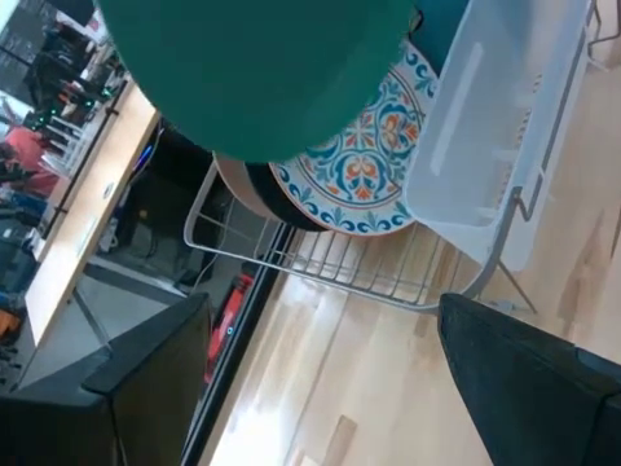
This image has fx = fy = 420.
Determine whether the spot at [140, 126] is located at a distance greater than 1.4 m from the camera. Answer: Yes
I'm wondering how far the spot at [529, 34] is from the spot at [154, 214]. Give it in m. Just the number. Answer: 2.189
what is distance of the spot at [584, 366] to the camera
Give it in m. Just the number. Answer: 0.069
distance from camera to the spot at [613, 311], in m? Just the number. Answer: 0.292
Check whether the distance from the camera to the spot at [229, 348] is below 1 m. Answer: Yes
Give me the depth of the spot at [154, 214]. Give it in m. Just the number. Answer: 2.257
